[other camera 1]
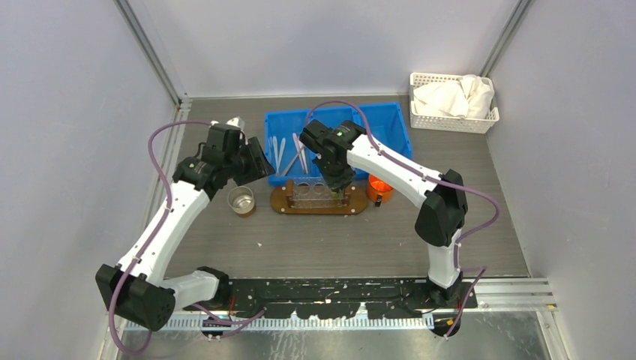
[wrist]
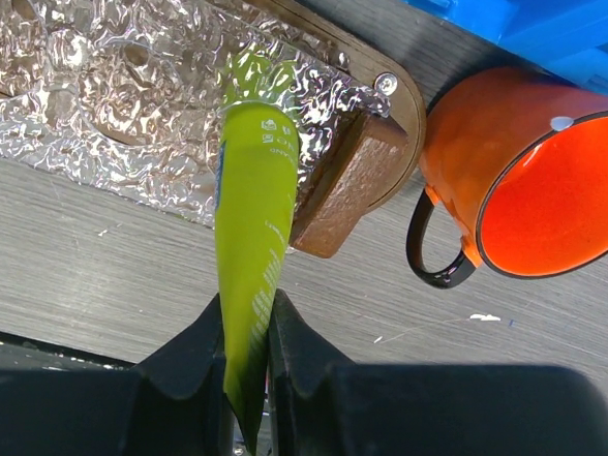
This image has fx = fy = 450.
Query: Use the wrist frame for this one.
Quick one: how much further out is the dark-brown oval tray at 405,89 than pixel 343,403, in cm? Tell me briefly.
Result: by 19.5 centimetres
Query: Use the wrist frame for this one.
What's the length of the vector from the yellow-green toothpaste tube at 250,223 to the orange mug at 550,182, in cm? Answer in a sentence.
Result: That's roughly 22.3 centimetres.
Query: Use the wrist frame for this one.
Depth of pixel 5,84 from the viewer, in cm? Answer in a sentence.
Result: It's 13.2 centimetres away.
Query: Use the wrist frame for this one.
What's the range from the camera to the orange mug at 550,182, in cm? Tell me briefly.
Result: Close to 27.4 centimetres.
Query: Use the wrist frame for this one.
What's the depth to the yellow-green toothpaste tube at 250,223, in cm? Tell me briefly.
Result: Depth: 11.8 centimetres.
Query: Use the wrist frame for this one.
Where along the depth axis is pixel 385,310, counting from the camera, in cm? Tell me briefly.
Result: Looks like 36.1 centimetres.
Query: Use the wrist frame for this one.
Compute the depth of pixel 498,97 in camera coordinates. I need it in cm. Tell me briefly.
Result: Roughly 22.8 centimetres.
